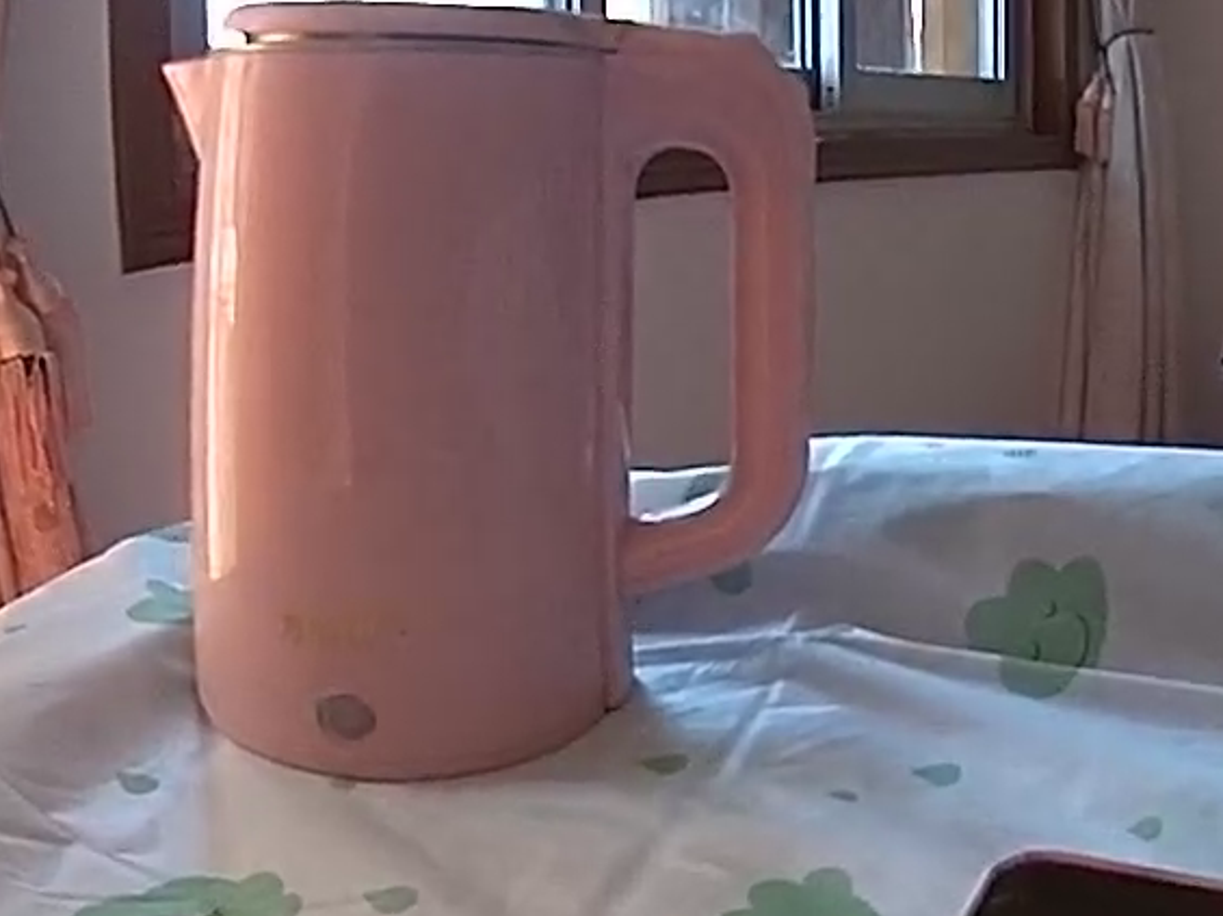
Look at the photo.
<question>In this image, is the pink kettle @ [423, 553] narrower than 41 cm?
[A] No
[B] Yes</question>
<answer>B</answer>
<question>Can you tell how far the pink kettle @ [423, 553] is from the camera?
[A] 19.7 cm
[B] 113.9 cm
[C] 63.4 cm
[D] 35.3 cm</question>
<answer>D</answer>
